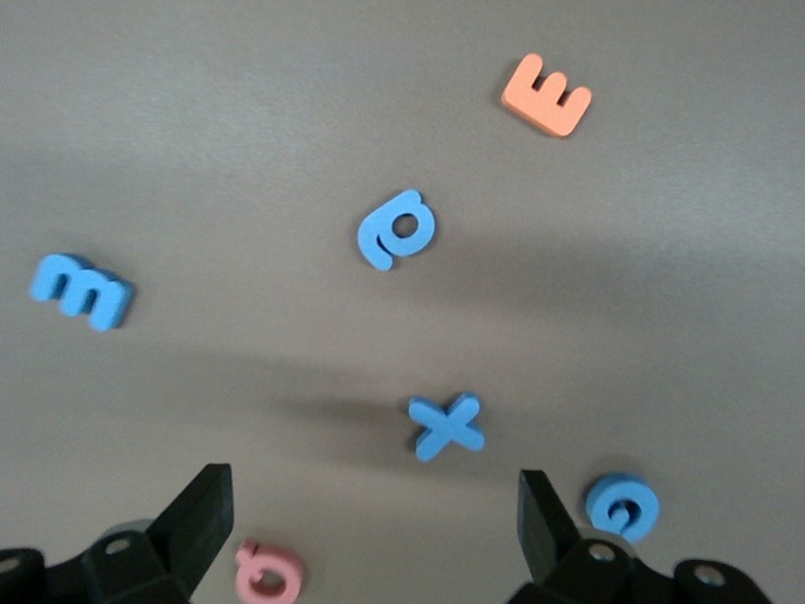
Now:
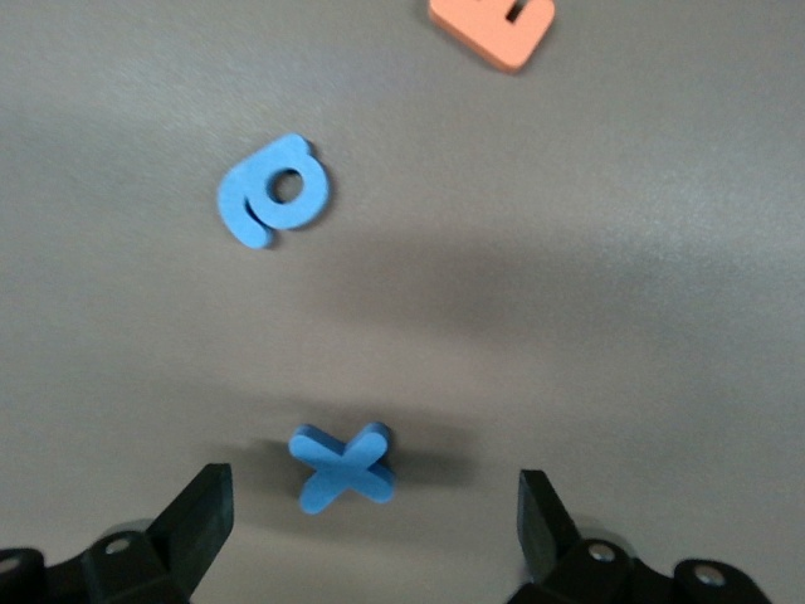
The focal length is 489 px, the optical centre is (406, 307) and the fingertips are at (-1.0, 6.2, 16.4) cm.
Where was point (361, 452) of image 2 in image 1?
[460, 413]
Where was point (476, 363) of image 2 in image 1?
[541, 343]
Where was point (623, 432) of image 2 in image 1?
[650, 391]
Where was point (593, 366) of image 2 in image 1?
[626, 343]
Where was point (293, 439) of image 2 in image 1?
[411, 407]
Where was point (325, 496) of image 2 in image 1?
[434, 447]
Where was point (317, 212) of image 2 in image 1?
[427, 242]
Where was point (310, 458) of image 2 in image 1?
[423, 420]
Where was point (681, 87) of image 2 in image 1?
[682, 141]
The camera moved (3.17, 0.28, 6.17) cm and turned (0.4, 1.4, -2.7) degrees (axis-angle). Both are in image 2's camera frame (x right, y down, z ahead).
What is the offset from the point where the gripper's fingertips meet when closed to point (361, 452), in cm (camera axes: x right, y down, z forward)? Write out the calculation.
In image 1: (460, 413)
Lens distortion: small
Without the rotation = (460, 413) rotated by (-0.4, -1.4, 2.7) degrees = (443, 418)
Disparity in x = 443 − 361 = 82 px
Pixels from centre = 443 − 406 = 37 px
Depth = (focal length × move right − pixels from centre × move ahead) / disparity = (489 × 3.17 − 37 × 6.17) / 82 = (1550.13 − 228.29) / 82 = 1321.84 / 82 = 16.1 cm
Right of the camera = (x − centre x) × depth / focal length = (361 − 406) × 16.1 / 489 = -1.5 cm
Down from the camera = (y − centre y) × depth / focal length = (452 − 307) × 16.1 / 489 = 4.8 cm
From the fingertips = (right, down, depth) − fingertips = (-1.5, 4.8, 16.1) − (-1.0, 6.2, 16.4) = (-0.5, -1.4, -0.3) cm
Between the fingers? maybe
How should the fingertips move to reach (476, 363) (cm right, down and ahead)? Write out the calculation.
In image 1: (541, 343)
Lens distortion: small
Without the rotation = (541, 343) rotated by (-0.4, -1.4, 2.7) degrees = (526, 352)
Disparity in x = 526 − 476 = 50 px
Pixels from centre = 526 − 406 = 120 px
Depth = (focal length × move right − pixels from centre × move ahead) / disparity = (489 × 3.17 − 120 × 6.17) / 50 = (1550.13 − 740.4) / 50 = 809.73 / 50 = 16.2 cm
Right of the camera = (x − centre x) × depth / focal length = (476 − 406) × 16.2 / 489 = 2.3 cm
Down from the camera = (y − centre y) × depth / focal length = (363 − 307) × 16.2 / 489 = 1.9 cm
From the fingertips = (right, down, depth) − fingertips = (2.3, 1.9, 16.2) − (-1.0, 6.2, 16.4) = (3.3, -4.3, -0.2) cm
Between the fingers? no
